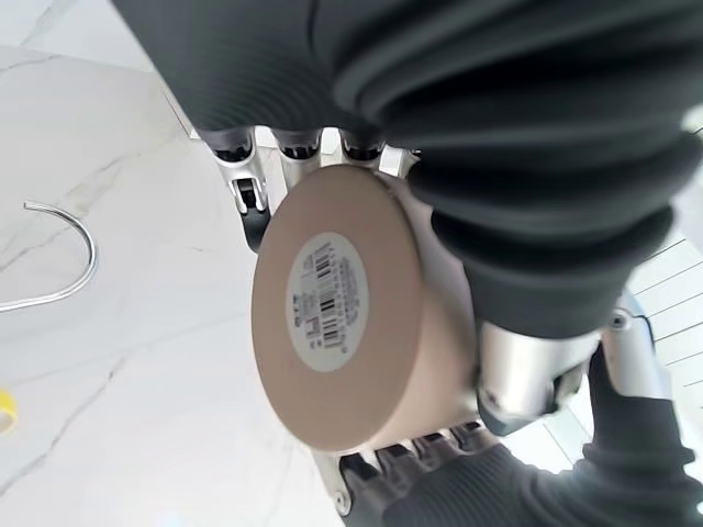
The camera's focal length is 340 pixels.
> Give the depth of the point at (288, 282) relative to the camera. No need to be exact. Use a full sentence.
Seen from the camera, the point at (288, 282) lies at a depth of 13 cm.
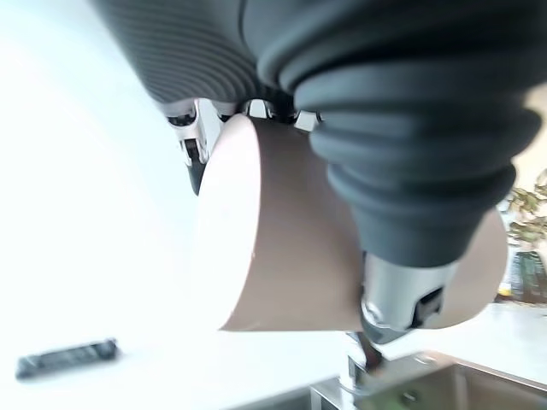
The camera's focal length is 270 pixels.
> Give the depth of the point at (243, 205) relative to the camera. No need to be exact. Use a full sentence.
Seen from the camera, the point at (243, 205) lies at a depth of 9 cm.
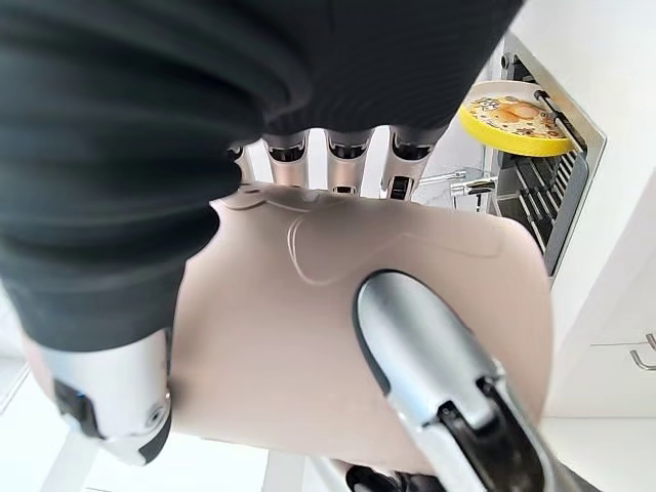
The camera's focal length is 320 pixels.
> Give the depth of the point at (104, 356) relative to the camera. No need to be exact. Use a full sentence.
Seen from the camera, the point at (104, 356) lies at a depth of 7 cm.
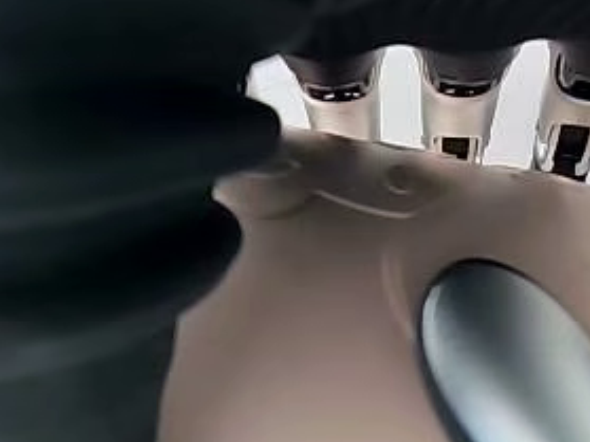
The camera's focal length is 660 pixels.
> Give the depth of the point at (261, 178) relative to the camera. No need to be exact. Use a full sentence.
Seen from the camera, the point at (261, 178) lies at a depth of 11 cm.
